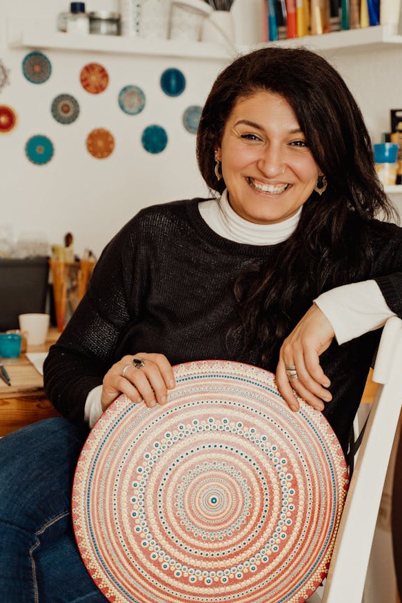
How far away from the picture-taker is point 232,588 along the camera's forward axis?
1.21 meters

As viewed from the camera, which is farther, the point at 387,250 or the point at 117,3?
the point at 117,3

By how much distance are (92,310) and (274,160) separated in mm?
411

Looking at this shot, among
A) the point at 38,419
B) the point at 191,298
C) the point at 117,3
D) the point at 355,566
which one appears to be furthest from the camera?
the point at 117,3

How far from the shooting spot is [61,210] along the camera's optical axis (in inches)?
99.7

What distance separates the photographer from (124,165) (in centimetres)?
259

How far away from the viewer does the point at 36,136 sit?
8.12 feet

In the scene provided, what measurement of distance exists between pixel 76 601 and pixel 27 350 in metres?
0.99

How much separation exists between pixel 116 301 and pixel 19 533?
0.46 m

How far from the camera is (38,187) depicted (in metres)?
2.50

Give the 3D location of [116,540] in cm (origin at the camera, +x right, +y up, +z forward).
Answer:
(-12, -33, 120)

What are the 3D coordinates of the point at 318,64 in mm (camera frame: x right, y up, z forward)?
(183, 369, 1365)

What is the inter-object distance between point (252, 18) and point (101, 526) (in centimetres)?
192

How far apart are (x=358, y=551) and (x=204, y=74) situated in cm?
182

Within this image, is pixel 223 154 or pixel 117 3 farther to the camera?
pixel 117 3

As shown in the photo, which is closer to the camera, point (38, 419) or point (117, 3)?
point (38, 419)

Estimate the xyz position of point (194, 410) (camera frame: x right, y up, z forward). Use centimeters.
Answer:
(-1, -15, 120)

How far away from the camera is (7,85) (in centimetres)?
242

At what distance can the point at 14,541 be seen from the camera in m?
1.18

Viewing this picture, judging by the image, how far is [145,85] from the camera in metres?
2.60

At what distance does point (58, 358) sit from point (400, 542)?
39.8 inches

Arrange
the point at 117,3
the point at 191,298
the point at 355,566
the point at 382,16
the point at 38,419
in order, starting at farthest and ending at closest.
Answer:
the point at 117,3 > the point at 382,16 > the point at 38,419 > the point at 191,298 > the point at 355,566

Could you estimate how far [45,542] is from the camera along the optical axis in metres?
1.25
